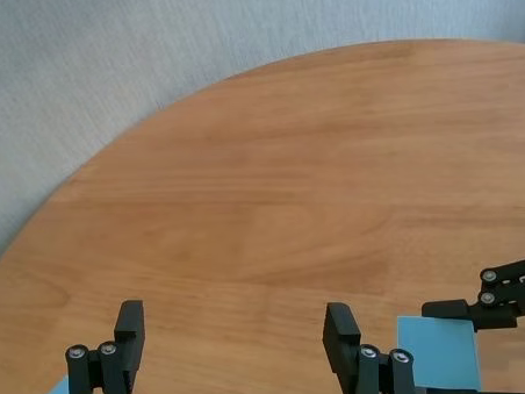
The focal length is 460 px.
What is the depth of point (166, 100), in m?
0.554
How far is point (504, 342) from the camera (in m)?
0.239
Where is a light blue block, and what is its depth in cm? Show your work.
Location: (441, 345)
Edges: (437, 387), (440, 318)
Size in the image = sqrt((440 - 437)^2 + (387 - 318)^2) = 69 px
Real size: about 2.9 cm
Distance from the camera = focal length * real size / size in the image = 460 * 2.9 / 69 = 19.3 cm
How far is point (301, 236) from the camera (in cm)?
33.5
